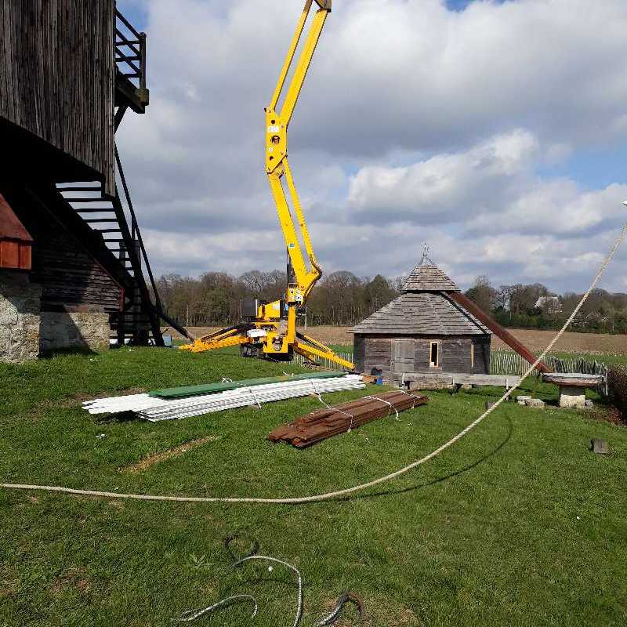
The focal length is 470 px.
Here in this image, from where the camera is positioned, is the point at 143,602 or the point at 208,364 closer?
the point at 143,602

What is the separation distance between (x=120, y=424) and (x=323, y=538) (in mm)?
4474

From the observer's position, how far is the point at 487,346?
79.1ft

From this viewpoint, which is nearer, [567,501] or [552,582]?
[552,582]

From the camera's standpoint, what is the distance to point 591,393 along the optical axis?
2141 cm

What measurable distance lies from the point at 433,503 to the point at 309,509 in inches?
73.1

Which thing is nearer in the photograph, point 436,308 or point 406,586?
point 406,586

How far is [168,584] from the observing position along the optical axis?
4355 mm

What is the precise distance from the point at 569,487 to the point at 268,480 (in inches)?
201

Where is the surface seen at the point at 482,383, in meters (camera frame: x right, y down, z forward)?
(6.69, 2.78, 18.72)

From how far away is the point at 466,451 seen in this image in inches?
371

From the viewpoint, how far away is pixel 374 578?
15.9ft

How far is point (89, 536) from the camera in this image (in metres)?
4.84

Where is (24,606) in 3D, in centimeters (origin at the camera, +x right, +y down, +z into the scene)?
(-233, 236, 381)

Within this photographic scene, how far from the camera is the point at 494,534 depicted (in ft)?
19.8

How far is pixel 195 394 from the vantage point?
394 inches

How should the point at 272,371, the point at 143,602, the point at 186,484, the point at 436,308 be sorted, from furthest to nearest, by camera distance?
1. the point at 436,308
2. the point at 272,371
3. the point at 186,484
4. the point at 143,602

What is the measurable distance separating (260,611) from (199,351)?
15.2m

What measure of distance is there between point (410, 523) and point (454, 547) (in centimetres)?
63

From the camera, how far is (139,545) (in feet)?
15.8

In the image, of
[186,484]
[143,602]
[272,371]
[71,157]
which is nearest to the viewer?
[143,602]

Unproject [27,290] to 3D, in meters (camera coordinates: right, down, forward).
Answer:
(-6.19, -0.50, 10.25)

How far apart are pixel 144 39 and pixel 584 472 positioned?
17.8m
